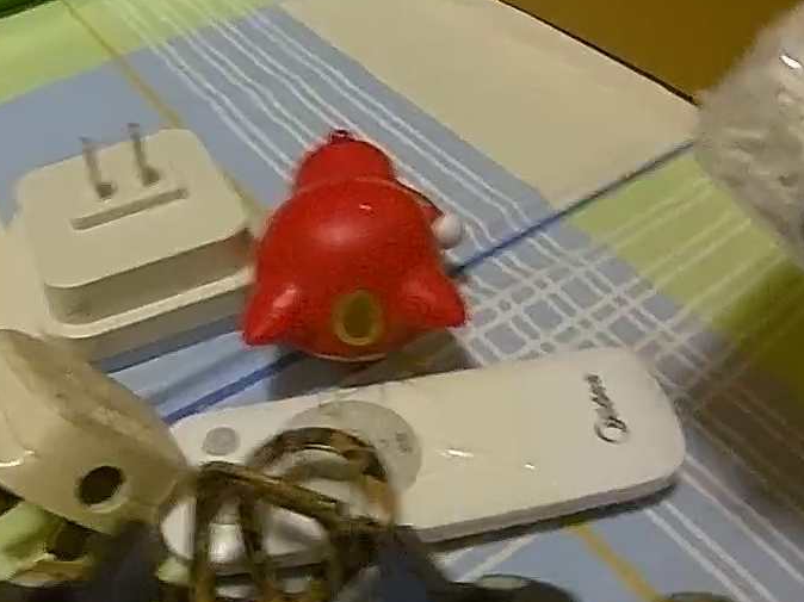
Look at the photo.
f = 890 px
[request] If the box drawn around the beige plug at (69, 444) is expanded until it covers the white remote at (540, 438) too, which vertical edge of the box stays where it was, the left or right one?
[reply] left
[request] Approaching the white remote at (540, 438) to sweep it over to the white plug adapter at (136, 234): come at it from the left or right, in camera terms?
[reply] right
